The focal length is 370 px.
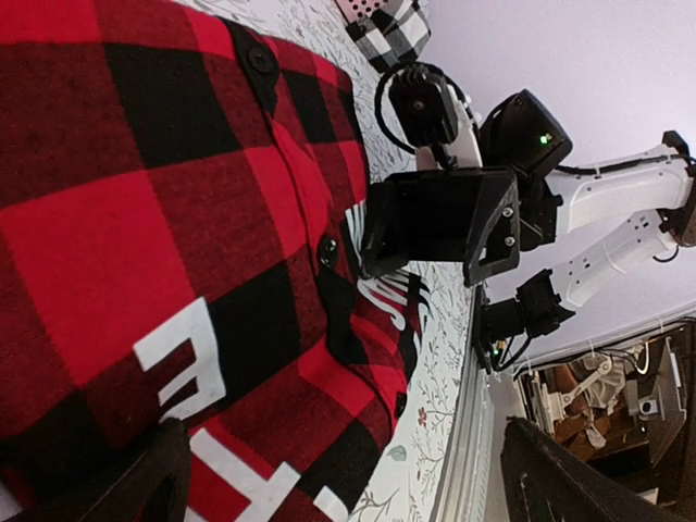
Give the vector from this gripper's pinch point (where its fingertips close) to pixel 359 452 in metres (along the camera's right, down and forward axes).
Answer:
(0.005, 0.026, 0.039)

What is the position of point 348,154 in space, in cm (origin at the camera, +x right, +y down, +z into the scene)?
(0.2, -5.8, 20.8)

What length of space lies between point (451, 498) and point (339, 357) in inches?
8.96

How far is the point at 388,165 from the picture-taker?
1.333 feet

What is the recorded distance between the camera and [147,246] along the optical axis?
3.23 inches

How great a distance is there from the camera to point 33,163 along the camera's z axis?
58mm

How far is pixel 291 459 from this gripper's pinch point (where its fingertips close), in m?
0.030

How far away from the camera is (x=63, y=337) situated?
62 millimetres

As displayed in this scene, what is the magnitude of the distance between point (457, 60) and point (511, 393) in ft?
2.246

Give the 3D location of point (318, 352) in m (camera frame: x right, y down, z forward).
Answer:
(-0.011, 0.040, 0.150)

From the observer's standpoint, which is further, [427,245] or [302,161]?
[427,245]

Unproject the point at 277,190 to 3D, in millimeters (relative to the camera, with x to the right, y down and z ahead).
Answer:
(-23, -23, 128)

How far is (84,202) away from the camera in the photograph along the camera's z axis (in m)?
0.069

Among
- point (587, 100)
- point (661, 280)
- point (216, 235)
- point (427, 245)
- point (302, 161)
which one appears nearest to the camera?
point (216, 235)

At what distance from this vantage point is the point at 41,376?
5.6cm

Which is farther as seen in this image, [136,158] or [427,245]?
[427,245]

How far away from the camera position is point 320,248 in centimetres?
15.2

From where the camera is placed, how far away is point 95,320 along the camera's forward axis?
6.9 cm

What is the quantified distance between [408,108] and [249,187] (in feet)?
0.502

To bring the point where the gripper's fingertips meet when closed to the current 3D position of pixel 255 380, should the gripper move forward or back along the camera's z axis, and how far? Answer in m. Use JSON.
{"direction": "forward", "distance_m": 0.025}

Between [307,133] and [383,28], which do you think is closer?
[307,133]

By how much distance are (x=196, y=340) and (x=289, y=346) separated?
45 mm

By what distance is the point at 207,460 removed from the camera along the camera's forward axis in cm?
9.5

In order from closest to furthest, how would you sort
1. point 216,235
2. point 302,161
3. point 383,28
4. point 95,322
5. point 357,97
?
point 95,322 < point 216,235 < point 302,161 < point 357,97 < point 383,28

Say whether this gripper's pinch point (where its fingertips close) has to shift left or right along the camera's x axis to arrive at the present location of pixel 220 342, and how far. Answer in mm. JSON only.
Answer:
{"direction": "left", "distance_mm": 37}

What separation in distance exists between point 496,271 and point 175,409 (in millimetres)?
195

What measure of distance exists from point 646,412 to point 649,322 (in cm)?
24.2
